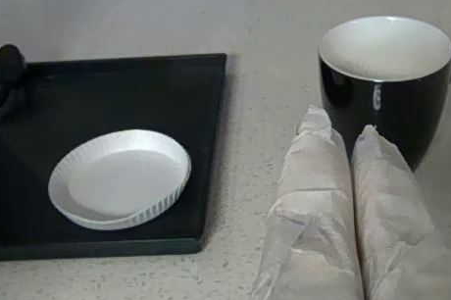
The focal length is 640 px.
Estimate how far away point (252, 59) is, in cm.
59.7
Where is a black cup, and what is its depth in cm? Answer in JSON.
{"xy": [384, 53], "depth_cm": 44.4}
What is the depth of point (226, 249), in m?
0.416
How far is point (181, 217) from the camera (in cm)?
43.4
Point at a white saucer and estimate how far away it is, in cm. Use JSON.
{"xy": [119, 180], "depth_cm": 46.8}
